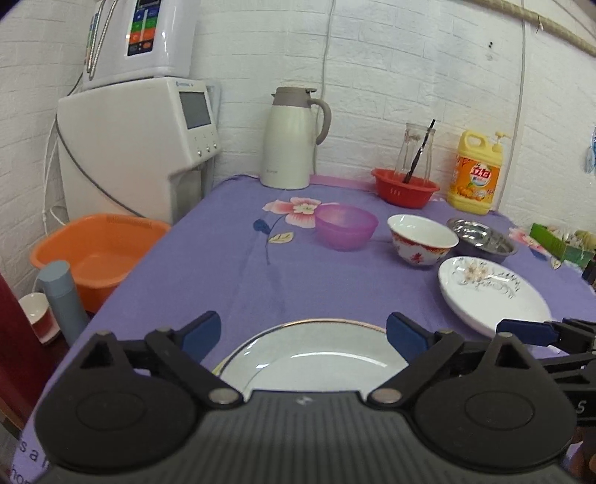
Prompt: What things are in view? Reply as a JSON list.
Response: ["gripper", "table", "purple flowered tablecloth", "white plate with gold rim", "white plate with floral pattern", "white bowl with red pattern", "pink-purple bowl", "metal bowl", "red basin", "clear pitcher", "yellow pump bottle", "cream jug", "orange basin", "white appliances", "white brick wall"]

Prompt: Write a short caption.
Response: A gripper faces a purple-covered table set with plates, bowls and a jug.

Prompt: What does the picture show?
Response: A black gripper with blue pads is in front of a table with a purple flowered cloth, holding plates, bowls, a cream jug and a yellow bottle, with white appliances to the left against a white brick wall.

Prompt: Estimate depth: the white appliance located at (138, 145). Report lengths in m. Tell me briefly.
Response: 0.524m or so.

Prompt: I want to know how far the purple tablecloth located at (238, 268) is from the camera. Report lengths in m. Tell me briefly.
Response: The purple tablecloth located at (238, 268) sits about 0.341m away.

